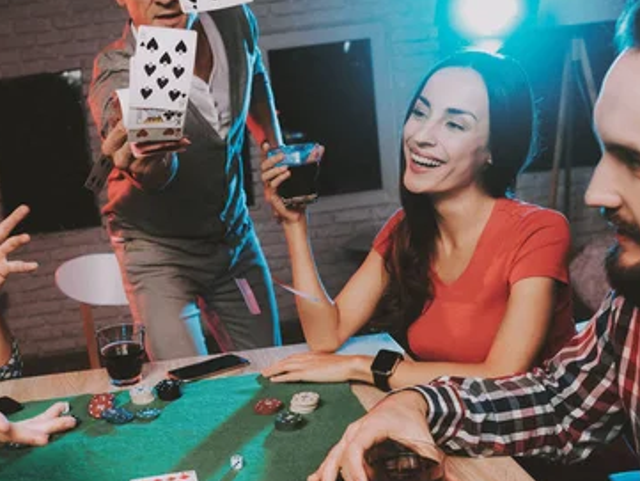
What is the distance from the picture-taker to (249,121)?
306cm

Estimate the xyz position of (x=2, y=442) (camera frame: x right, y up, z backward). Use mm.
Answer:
(-614, -391, -1500)

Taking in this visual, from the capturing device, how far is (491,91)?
7.02 ft

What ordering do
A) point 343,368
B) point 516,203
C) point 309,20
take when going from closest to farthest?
point 343,368 → point 516,203 → point 309,20

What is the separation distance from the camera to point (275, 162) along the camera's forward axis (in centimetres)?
219

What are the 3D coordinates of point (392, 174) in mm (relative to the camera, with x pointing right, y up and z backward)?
(479, 435, -5332)

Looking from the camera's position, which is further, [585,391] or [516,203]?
[516,203]

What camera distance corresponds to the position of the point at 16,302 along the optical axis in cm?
511

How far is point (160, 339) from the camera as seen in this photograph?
2.63 m

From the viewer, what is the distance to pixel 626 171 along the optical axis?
119cm

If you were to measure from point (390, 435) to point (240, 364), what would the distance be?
27.7 inches

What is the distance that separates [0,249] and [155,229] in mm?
766

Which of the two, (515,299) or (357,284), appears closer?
(515,299)

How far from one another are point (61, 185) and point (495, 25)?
2868 millimetres

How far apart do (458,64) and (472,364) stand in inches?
31.9

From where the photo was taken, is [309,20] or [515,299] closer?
[515,299]

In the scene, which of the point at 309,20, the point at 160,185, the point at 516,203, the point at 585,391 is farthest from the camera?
the point at 309,20

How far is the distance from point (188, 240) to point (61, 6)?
2780 mm

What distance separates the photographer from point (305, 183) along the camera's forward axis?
7.45 ft

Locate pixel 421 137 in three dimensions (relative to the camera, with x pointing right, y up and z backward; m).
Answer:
(0.27, 0.28, -2.18)

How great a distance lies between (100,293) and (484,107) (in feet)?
4.87

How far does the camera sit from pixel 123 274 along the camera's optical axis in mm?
2789

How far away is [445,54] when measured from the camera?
5139 millimetres
